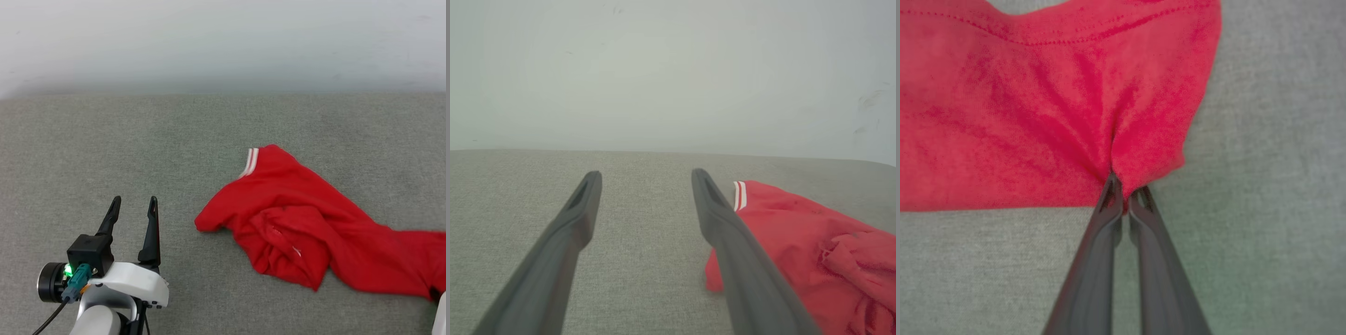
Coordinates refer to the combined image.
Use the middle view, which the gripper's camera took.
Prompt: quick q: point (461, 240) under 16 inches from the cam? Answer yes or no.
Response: Yes.

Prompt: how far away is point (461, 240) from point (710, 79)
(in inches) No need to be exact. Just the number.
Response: 22

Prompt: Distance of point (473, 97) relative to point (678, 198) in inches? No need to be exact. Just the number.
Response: 22

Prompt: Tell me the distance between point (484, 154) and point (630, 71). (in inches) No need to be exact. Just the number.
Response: 14

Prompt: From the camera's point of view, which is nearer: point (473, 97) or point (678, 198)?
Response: point (678, 198)

